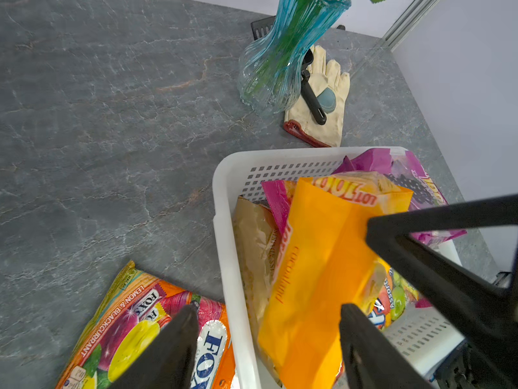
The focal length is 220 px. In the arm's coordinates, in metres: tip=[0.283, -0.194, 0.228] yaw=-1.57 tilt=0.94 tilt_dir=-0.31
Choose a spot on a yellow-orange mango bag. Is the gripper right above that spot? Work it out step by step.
Yellow-orange mango bag: at (327, 276)
Where the gripper would land: (202, 300)
Offset right in the picture: about 0.047 m
Offset up in the picture: about 0.017 m
Picture right, in the arm's axes = (cos(yaw), sin(yaw)) = (cos(-1.57), sin(-1.57)) = (0.001, -1.000)
Picture up, in the arm's axes = (-sin(yaw), cos(yaw)) = (1.000, 0.001)
Move = offset right * picture right + offset up * picture up = 0.047 * (0.001, -1.000) + 0.017 * (1.000, 0.001) = (0.017, -0.047) m
New position = tip + move = (0.283, -0.194) + (0.017, -0.047) = (0.300, -0.241) m
Distance to move = sqrt(0.017^2 + (-0.047)^2) = 0.050 m
Lined up (within 0.02 m)? 0.050 >= 0.02, so no
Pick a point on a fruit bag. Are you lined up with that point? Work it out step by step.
Fruit bag: at (141, 303)
Where the gripper would land: (202, 300)
Offset right in the picture: about -0.064 m
Offset up in the picture: about -0.002 m
Picture right, in the arm's axes = (cos(yaw), sin(yaw)) = (cos(-1.57), sin(-1.57)) = (0.001, -1.000)
Picture up, in the arm's axes = (-sin(yaw), cos(yaw)) = (1.000, 0.001)
Move = offset right * picture right + offset up * picture up = -0.064 * (0.001, -1.000) + (-0.002) * (1.000, 0.001) = (-0.002, 0.064) m
New position = tip + move = (0.283, -0.194) + (-0.002, 0.064) = (0.281, -0.130) m
Distance to move = sqrt((-0.002)^2 + 0.064^2) = 0.064 m
Lined up (within 0.02 m)? 0.064 >= 0.02, so no
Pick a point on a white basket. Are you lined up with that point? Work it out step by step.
White basket: at (247, 168)
Where the gripper would land: (202, 300)
Offset right in the picture: about 0.024 m
Offset up in the picture: about 0.131 m
Picture right, in the arm's axes = (cos(yaw), sin(yaw)) = (cos(-1.57), sin(-1.57)) = (0.001, -1.000)
Picture up, in the arm's axes = (-sin(yaw), cos(yaw)) = (1.000, 0.001)
Move = offset right * picture right + offset up * picture up = 0.024 * (0.001, -1.000) + 0.131 * (1.000, 0.001) = (0.131, -0.024) m
New position = tip + move = (0.283, -0.194) + (0.131, -0.024) = (0.414, -0.218) m
Distance to move = sqrt(0.131^2 + (-0.024)^2) = 0.133 m
Lined up (within 0.02 m)? 0.133 >= 0.02, so no
